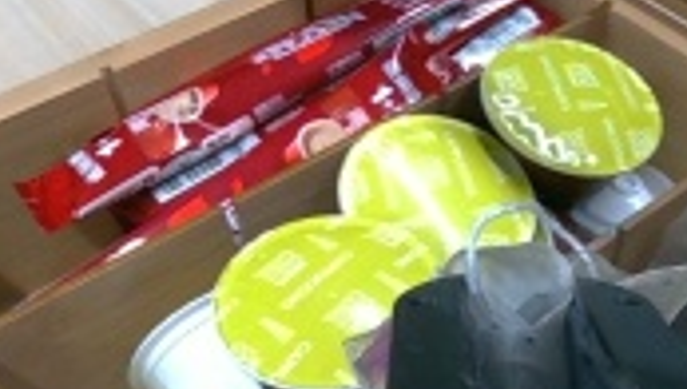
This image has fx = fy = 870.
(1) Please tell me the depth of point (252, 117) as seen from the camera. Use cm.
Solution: 24.8 cm
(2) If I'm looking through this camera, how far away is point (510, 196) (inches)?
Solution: 9.0 in
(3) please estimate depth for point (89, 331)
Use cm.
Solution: 21.7 cm
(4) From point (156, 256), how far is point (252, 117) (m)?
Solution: 0.052 m
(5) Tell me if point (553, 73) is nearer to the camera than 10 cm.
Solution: no
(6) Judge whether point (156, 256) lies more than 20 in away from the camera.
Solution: no
